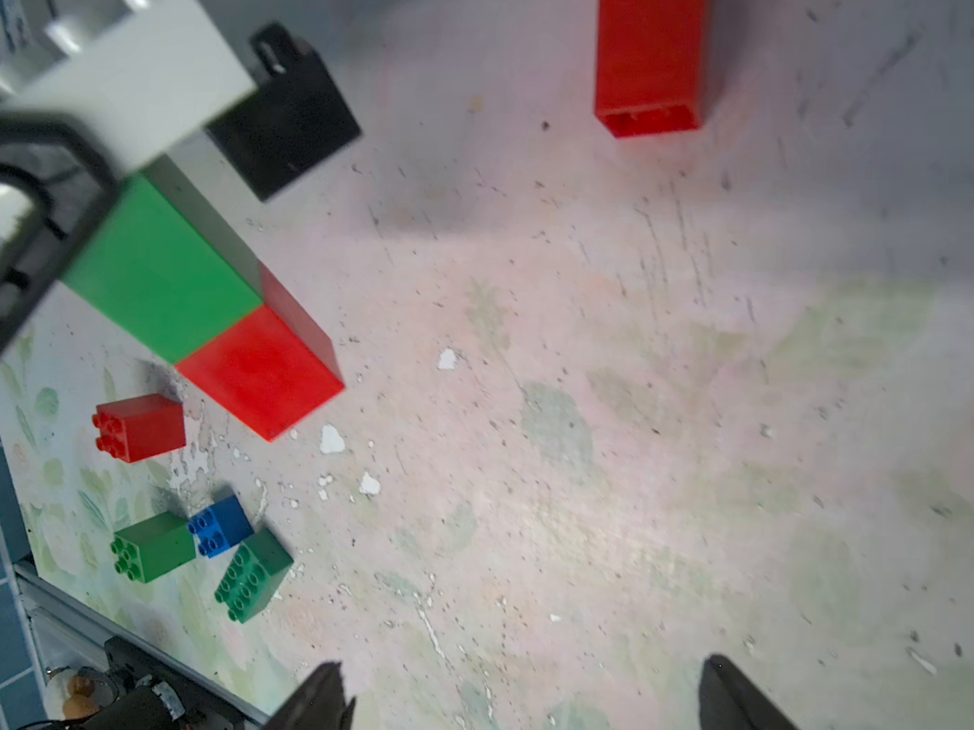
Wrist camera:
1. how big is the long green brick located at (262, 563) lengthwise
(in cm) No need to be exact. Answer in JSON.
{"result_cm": 7}
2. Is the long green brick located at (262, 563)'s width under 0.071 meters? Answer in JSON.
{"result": true}
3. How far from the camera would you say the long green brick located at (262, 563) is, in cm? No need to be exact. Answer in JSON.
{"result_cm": 32}
